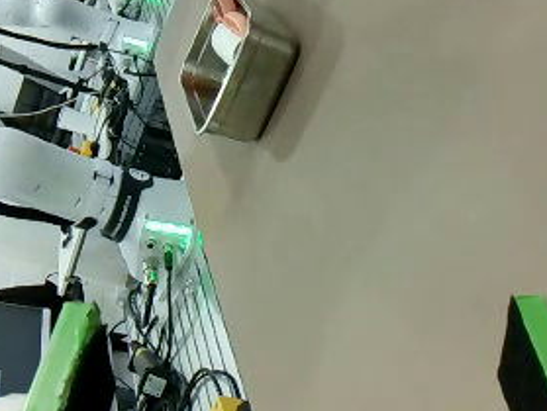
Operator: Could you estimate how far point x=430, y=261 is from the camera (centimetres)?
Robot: 38.5 centimetres
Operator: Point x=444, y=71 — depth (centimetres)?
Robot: 41.9 centimetres
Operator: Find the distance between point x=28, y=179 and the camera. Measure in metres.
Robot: 1.050 metres
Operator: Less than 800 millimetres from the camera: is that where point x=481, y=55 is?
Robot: yes
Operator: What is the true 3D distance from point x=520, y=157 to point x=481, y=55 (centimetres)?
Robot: 7.9 centimetres
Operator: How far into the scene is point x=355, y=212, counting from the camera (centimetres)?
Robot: 47.0 centimetres
